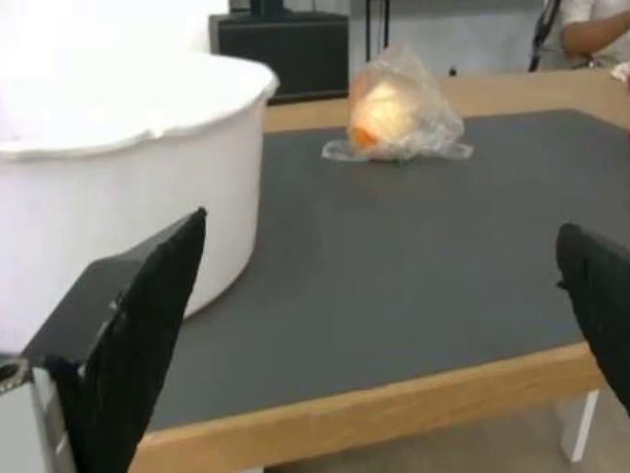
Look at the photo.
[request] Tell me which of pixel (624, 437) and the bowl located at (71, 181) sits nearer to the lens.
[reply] bowl located at (71, 181)
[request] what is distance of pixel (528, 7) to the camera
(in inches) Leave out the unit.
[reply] 125.6
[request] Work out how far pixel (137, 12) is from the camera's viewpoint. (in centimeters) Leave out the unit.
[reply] 78.6
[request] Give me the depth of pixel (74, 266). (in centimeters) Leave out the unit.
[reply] 24.4
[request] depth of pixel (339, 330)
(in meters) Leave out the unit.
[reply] 0.282
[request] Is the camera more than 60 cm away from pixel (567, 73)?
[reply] Yes
